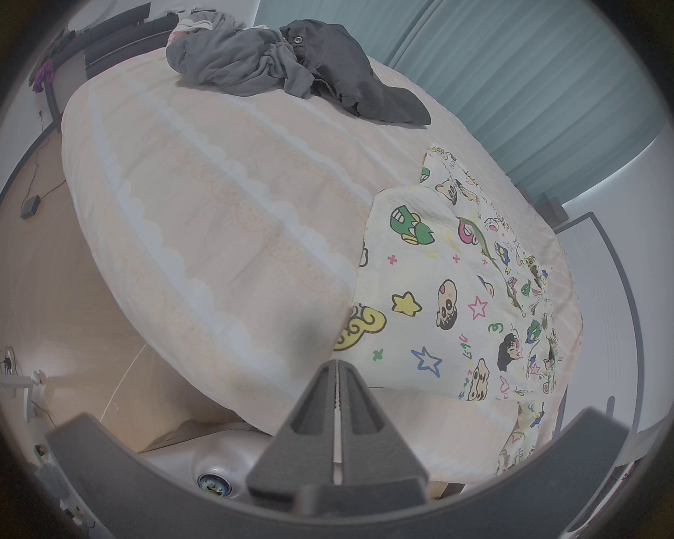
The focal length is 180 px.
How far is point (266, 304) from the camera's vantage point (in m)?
0.102

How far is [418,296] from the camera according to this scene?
0.430ft

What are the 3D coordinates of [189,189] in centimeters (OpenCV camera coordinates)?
(-10.8, -5.9, 10.4)

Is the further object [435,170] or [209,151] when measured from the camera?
[435,170]

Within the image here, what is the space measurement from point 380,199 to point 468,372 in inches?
6.74

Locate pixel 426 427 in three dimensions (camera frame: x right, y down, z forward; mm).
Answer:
(74, 131, 110)

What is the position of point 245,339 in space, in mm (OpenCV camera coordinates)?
(-51, 40, 93)

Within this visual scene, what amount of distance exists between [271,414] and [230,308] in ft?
0.228

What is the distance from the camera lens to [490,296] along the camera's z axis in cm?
16.8

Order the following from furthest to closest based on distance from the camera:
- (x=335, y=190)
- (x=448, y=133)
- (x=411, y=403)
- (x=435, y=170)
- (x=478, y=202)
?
(x=448, y=133) → (x=478, y=202) → (x=435, y=170) → (x=335, y=190) → (x=411, y=403)

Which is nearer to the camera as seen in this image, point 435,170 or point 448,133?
point 435,170

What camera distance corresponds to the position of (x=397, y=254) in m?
0.141

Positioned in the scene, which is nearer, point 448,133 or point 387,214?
point 387,214

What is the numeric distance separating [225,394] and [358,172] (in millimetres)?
215

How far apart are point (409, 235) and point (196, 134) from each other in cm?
22.3

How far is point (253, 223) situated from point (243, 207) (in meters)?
0.015

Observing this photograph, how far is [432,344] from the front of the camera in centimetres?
11.0

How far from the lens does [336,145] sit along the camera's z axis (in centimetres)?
17.8

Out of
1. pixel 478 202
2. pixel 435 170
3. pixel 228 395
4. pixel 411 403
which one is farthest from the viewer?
pixel 478 202

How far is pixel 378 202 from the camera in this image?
0.541 feet

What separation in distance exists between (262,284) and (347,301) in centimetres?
5.5

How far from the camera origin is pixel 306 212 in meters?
0.132

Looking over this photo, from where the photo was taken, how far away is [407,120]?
0.275 meters
